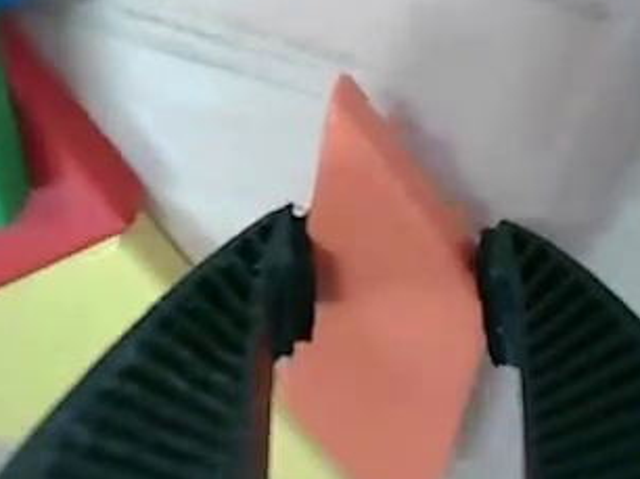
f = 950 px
Q: Give the depth of the yellow triangle at <15, 354> relative to the camera. I need it in meters. Reply in plain English.
A: It's roughly 0.157 m from the lens.
Q: please estimate depth for point <195, 298>
I need it in meters. Reply in plain English.
A: The camera is 0.113 m from point <195, 298>.
Q: Tell me the distance from the viewpoint to point <283, 260>. I need it in meters. Reply in plain English.
A: That's 0.118 m.
Q: How far away from the viewer does point <168, 471> sit? I need it in meters. Reply in plain English.
A: Its depth is about 0.091 m.
Q: How far from point <168, 471> is the yellow triangle at <15, 354>? I need it in meters. Reply in plain English.
A: About 0.074 m apart.
Q: Say how far point <360, 356> is from point <195, 298>. I need it in meters. Reply in plain English.
A: Around 0.035 m, point to point.
Q: Depth estimate for point <360, 362>, please. I need it in meters. Reply in plain English.
A: The camera is 0.141 m from point <360, 362>.
